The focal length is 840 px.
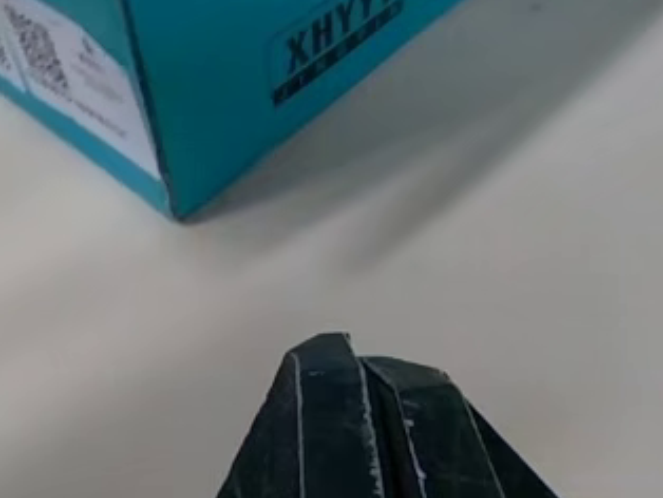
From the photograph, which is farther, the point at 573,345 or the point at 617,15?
the point at 617,15

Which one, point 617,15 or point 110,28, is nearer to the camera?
point 110,28

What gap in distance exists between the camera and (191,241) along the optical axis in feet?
0.66

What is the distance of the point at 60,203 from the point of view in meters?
0.21

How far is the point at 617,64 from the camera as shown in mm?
238

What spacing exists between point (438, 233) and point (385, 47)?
0.07 meters

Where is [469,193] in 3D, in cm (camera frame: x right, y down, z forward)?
(3.4, -1.3, 20.8)

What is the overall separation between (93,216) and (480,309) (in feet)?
0.32

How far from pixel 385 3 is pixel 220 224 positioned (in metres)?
0.07

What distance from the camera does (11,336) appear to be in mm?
183

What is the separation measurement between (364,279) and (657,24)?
0.12 metres

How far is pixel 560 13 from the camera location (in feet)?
0.83

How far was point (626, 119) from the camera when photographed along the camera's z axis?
0.22 meters

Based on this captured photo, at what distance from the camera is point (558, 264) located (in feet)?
0.63

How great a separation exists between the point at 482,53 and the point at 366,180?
2.33 inches

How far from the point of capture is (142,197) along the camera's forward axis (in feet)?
0.69

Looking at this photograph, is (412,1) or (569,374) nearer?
(569,374)

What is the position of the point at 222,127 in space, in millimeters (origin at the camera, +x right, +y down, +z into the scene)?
(-26, -28, 200)

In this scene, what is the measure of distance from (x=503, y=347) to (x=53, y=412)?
0.10 metres

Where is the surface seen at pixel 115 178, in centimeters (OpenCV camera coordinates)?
(-5.5, -1.8, 21.3)

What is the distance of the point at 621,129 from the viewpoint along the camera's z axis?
0.724ft
